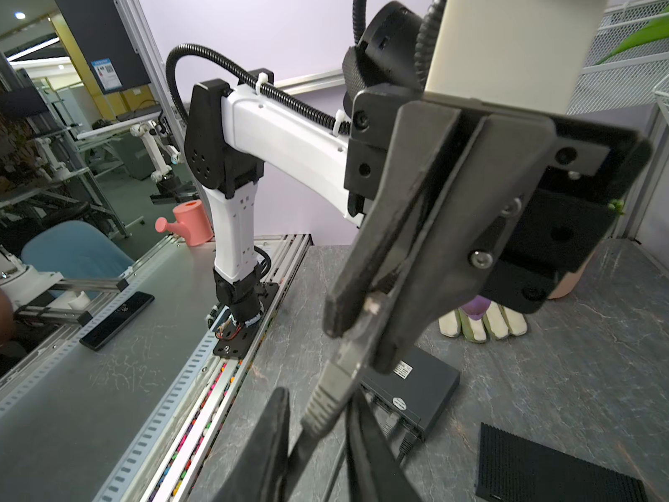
Can you tell me whether pixel <132, 468> or pixel <493, 39> is closer to the camera?

pixel <493, 39>

Can you tell me whether pixel <154, 88> or pixel <387, 390> is closer to the camera?

pixel <387, 390>

Can you tell me whether pixel <496, 83> or pixel <72, 395> is closer to the camera?

pixel <496, 83>

